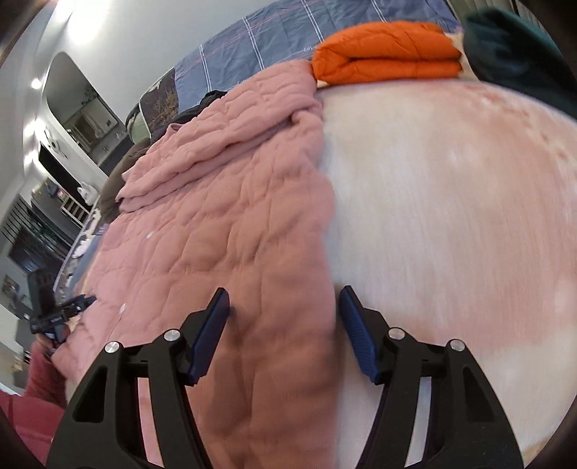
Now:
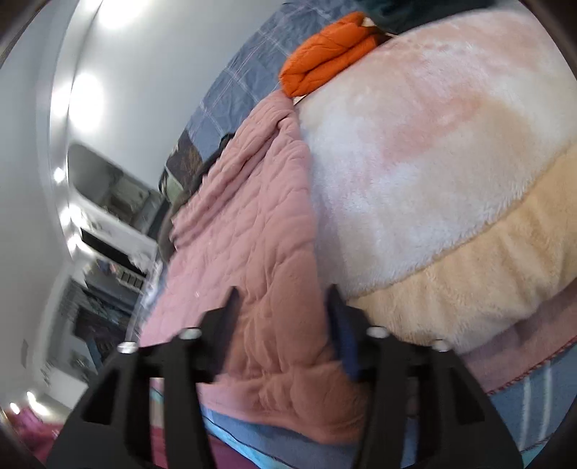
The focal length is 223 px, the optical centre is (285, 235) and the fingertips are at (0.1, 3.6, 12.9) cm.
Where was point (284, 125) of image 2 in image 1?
[303, 120]
